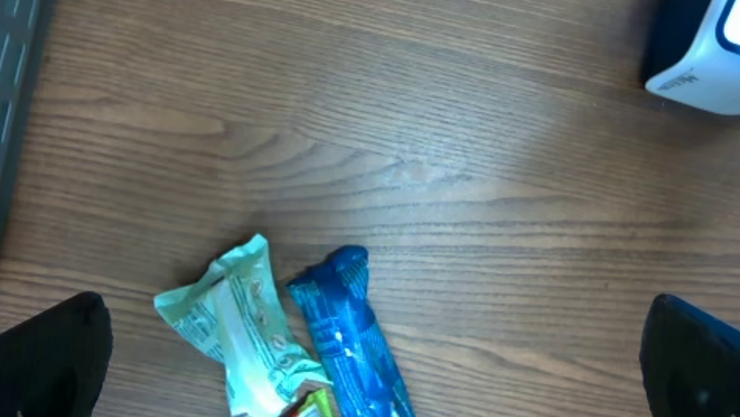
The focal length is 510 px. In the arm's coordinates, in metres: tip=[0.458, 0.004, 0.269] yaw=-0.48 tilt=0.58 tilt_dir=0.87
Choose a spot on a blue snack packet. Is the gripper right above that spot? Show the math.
Blue snack packet: pixel (327, 290)
Spot straight below the gripper: (313, 230)
Gap right in the image ≈ 0.008 m
Gap up in the image ≈ -0.037 m
Image right, in the arm's axes = (cos(yaw), sin(yaw)) = (cos(-0.48), sin(-0.48)) = (0.887, -0.462)
Image up, in the arm's axes = (-sin(yaw), cos(yaw)) = (0.462, 0.887)
Move = gap right × image right + gap up × image up = 0.008 × (0.887, -0.462) + (-0.037) × (0.462, 0.887) = (-0.010, -0.037) m
New position = tip + move = (0.458, 0.004) + (-0.010, -0.037) = (0.448, -0.033) m
Distance to move = √((-0.010)² + (-0.037)²) = 0.038 m
Lined up (within 0.02 m)? 0.038 ≥ 0.02, so no
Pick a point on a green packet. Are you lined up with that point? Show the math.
Green packet: pixel (223, 311)
Spot straight below the gripper: (313, 230)
Gap right in the image ≈ -0.056 m
Gap up in the image ≈ -0.047 m
Image right, in the arm's axes = (cos(yaw), sin(yaw)) = (cos(-0.48), sin(-0.48)) = (0.887, -0.462)
Image up, in the arm's axes = (-sin(yaw), cos(yaw)) = (0.462, 0.887)
Move = gap right × image right + gap up × image up = -0.056 × (0.887, -0.462) + (-0.047) × (0.462, 0.887) = (-0.071, -0.016) m
New position = tip + move = (0.458, 0.004) + (-0.071, -0.016) = (0.387, -0.012) m
Distance to move = √((-0.071)² + (-0.016)²) = 0.073 m
Lined up (within 0.02 m)? 0.073 ≥ 0.02, so no
